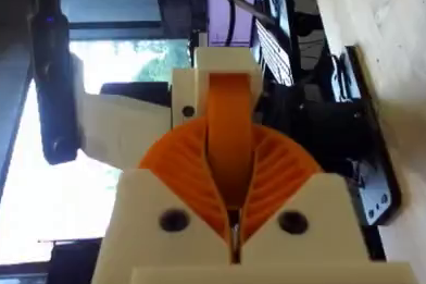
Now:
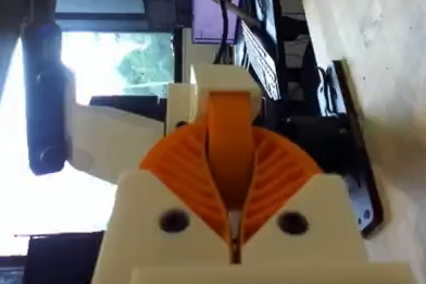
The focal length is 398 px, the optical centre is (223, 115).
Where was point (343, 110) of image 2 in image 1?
[358, 95]
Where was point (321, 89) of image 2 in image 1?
[335, 77]
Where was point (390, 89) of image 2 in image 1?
[404, 68]
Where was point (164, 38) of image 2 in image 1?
[181, 45]
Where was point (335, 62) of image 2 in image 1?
[348, 48]
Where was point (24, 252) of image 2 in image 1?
[47, 259]
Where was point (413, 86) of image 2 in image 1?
out of view
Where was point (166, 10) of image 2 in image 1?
[182, 15]
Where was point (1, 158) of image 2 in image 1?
[25, 166]
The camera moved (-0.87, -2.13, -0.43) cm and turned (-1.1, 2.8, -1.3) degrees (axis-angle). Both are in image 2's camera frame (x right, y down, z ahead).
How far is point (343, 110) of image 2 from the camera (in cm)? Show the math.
In image 1: (358, 95)
Lens distortion: small
Without the rotation = (358, 95) rotated by (1.1, -2.8, 1.3) degrees = (337, 91)
Parallax in y = 91 − 110 = -19 px
Pixels from centre = 91 − 115 = -24 px
Depth = (focal length × move down − pixels from centre × move ahead) / parallax = (398 × (-2.13) − (-24) × (-0.43)) / (-19) = (-847.74 − 10.32) / (-19) = -858.06 / (-19) = 45.2 cm
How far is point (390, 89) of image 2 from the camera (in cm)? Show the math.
In image 1: (404, 68)
Lens distortion: small
Without the rotation = (404, 68) rotated by (1.1, -2.8, 1.3) degrees = (382, 65)
Parallax in y = 65 − 89 = -24 px
Pixels from centre = 65 − 115 = -50 px
Depth = (focal length × move down − pixels from centre × move ahead) / parallax = (398 × (-2.13) − (-50) × (-0.43)) / (-24) = (-847.74 − 21.5) / (-24) = -869.24 / (-24) = 36.2 cm
